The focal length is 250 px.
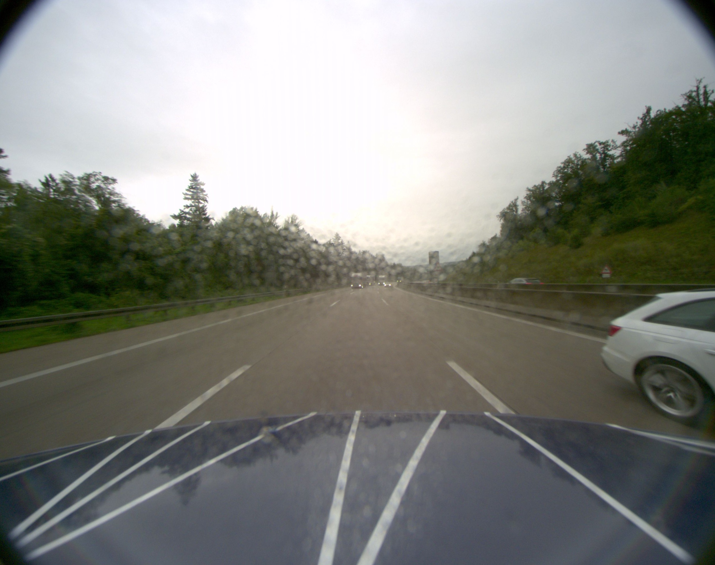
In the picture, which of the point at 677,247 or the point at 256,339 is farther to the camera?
the point at 677,247

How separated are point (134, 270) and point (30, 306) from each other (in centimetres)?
477

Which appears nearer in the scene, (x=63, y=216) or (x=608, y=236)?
(x=63, y=216)

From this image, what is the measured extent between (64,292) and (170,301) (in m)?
5.54

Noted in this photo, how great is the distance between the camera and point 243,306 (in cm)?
1898

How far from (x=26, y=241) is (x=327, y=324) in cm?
1372

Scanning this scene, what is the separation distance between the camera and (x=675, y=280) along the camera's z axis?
78.8ft

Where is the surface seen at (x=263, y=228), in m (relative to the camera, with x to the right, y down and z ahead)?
(-16.62, -9.82, 43.67)

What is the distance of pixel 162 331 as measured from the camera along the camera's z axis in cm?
965

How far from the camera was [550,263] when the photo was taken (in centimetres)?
4679

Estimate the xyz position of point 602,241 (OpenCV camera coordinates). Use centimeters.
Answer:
(3960, -708, 4074)

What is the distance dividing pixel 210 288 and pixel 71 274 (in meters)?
12.0

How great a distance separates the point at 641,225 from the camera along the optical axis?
3737cm

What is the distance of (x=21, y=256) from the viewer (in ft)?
35.1

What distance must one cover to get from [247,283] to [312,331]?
24.7 meters

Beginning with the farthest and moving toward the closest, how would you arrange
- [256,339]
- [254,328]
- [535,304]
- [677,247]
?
[677,247] > [254,328] > [256,339] > [535,304]

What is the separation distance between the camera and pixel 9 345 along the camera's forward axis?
290 inches

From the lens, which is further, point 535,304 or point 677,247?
point 677,247

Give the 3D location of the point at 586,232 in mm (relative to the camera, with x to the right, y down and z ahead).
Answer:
(43077, -9952, 47503)

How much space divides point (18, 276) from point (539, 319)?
18569 mm

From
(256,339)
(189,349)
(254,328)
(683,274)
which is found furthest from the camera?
(683,274)

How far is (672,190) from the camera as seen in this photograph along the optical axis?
51497 mm

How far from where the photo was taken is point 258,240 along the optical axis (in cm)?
3991
